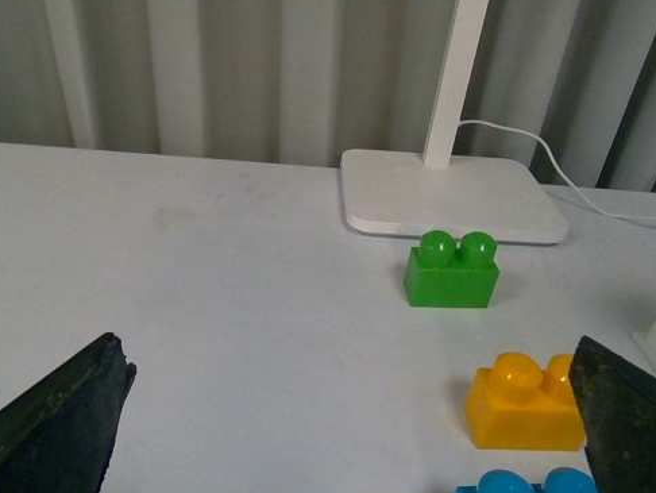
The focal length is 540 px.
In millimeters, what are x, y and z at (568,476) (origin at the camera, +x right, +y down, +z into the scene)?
(108, 104, 247)

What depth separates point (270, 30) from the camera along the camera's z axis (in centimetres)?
62.0

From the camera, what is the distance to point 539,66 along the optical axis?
60.7 cm

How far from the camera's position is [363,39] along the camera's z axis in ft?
2.046

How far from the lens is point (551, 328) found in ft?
1.398

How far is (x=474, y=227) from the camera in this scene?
512mm

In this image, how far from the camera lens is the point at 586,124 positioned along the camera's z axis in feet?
2.138

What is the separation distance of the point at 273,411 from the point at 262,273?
0.147 metres

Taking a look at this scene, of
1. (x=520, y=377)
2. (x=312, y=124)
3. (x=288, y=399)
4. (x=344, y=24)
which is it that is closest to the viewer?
(x=520, y=377)

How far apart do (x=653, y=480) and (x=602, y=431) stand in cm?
1.1

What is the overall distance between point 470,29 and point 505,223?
0.627 ft

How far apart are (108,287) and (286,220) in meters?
0.185

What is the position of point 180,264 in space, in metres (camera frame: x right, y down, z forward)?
(-0.128, 0.015, 0.458)

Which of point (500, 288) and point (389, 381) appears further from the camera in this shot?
point (500, 288)

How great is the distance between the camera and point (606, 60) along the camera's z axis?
0.613 metres

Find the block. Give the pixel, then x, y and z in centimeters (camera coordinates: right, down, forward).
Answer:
[521, 403], at (10.8, 8.8, 30.6)

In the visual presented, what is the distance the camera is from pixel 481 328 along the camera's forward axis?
41.8cm

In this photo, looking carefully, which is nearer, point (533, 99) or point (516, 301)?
point (516, 301)
